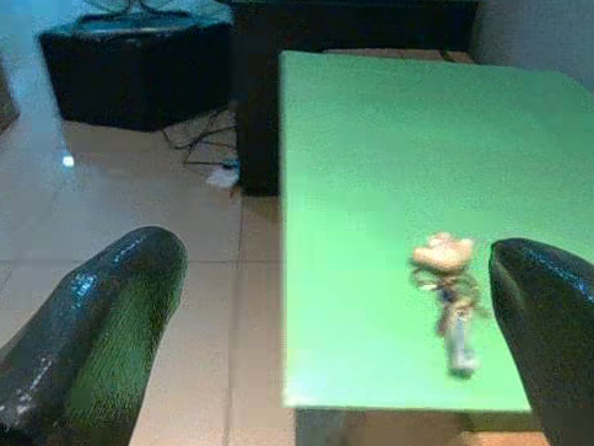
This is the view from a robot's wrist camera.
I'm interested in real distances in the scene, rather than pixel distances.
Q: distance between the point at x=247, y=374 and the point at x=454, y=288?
0.623 meters
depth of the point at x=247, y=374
0.914 meters
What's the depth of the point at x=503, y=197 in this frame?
0.484 meters
